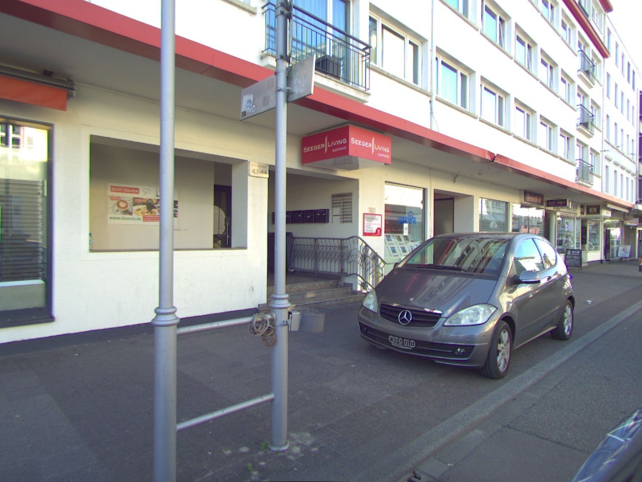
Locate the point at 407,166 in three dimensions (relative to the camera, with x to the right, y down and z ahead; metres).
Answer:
(2.21, -1.86, 10.40)

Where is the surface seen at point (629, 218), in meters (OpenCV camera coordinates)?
(20.59, -1.44, 27.76)

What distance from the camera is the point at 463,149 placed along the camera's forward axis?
925cm

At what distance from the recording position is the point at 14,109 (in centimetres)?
453

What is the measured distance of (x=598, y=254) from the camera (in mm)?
25024

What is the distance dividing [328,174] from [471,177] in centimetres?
638

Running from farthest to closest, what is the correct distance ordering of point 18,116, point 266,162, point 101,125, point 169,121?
1. point 266,162
2. point 101,125
3. point 18,116
4. point 169,121

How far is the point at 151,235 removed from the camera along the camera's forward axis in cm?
770

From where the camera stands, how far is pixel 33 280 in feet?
15.8

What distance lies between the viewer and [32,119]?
468cm

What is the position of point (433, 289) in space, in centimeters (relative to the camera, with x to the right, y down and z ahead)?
(130, 55, 473)

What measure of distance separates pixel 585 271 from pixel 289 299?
16.1 meters

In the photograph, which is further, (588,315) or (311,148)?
(588,315)

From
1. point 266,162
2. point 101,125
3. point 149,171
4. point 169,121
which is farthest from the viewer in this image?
point 149,171

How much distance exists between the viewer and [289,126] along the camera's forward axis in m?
2.80

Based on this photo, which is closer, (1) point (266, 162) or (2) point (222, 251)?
(2) point (222, 251)

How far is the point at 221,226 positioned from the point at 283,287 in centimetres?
207

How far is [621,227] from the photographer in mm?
30173

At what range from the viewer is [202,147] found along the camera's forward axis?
6.25m

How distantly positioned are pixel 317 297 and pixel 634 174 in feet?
119

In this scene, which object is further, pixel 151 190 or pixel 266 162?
pixel 151 190

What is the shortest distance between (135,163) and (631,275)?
19209 millimetres

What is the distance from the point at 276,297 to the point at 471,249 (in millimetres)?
3565
